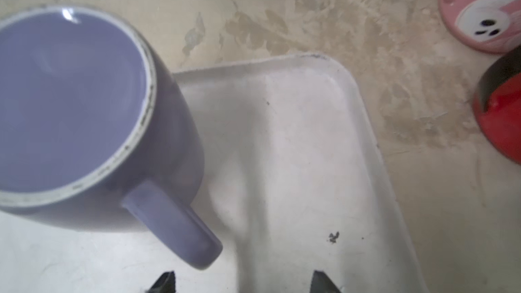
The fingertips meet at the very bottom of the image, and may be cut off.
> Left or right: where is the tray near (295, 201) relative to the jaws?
Right
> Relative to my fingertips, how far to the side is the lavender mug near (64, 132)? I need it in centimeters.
Left: 5.9 cm
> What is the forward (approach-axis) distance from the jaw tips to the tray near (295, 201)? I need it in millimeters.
67 mm
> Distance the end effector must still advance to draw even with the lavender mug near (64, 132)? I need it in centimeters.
1.2 cm
